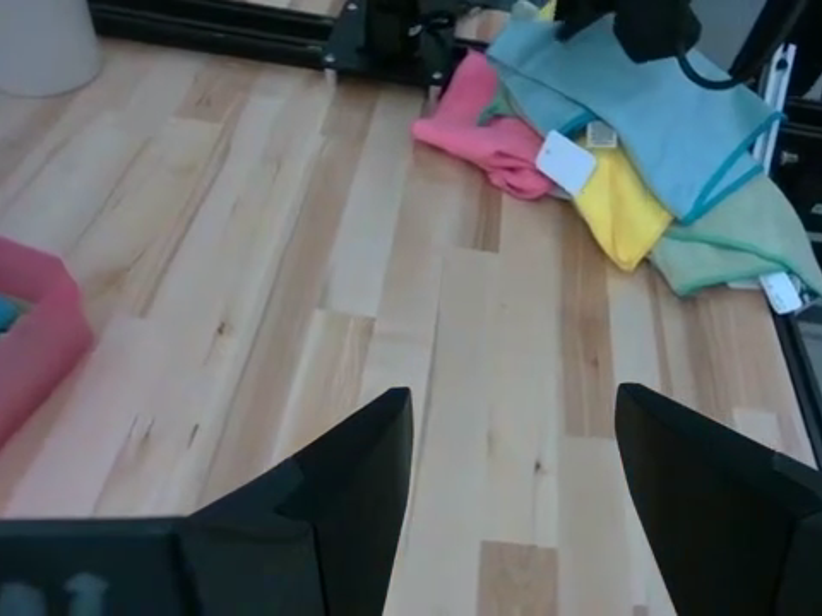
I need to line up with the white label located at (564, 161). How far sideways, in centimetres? 7.5 cm to the right.
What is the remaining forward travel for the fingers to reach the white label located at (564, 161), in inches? 15.1 in.
